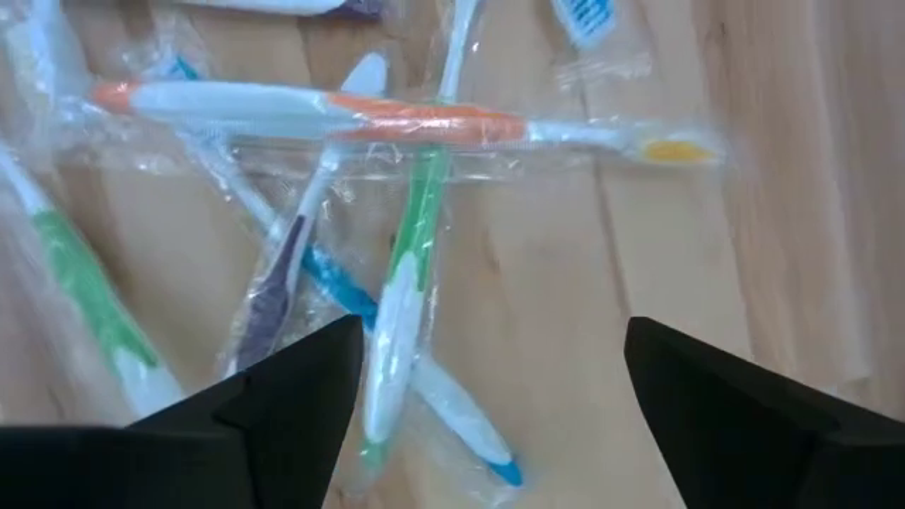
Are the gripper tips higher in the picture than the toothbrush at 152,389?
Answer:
Yes.
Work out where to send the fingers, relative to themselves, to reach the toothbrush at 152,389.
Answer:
Left: 4.1 inches, down: 1.3 inches, forward: 0.9 inches.
